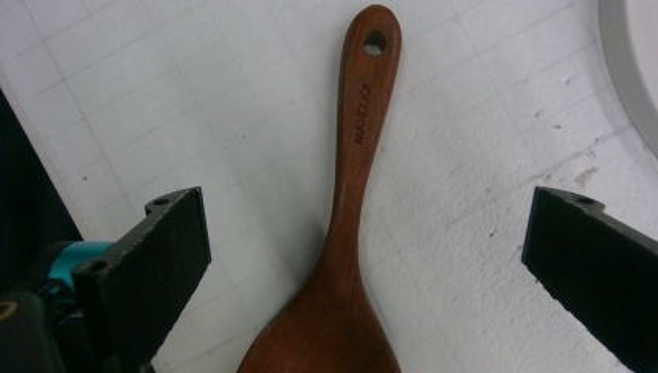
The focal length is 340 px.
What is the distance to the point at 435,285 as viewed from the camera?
0.146 meters

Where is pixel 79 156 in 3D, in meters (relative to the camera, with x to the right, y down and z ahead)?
(-0.111, -0.013, 0.149)

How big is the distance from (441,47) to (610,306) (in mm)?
115

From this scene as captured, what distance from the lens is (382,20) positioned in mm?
140

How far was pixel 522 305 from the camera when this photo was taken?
14.6 centimetres

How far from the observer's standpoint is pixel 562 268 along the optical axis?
7.9 cm

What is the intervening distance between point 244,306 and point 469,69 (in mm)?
143

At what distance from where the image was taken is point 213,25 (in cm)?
14.7

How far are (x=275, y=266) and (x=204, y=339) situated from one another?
4.5 centimetres

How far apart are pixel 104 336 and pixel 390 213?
112mm

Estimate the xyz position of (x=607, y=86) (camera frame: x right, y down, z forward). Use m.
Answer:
(0.121, -0.043, 0.145)

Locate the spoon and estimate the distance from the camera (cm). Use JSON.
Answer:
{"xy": [357, 179], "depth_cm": 13.7}

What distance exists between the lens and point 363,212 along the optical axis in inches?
5.82

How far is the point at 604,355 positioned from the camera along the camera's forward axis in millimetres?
145

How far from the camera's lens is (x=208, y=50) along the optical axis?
0.484ft
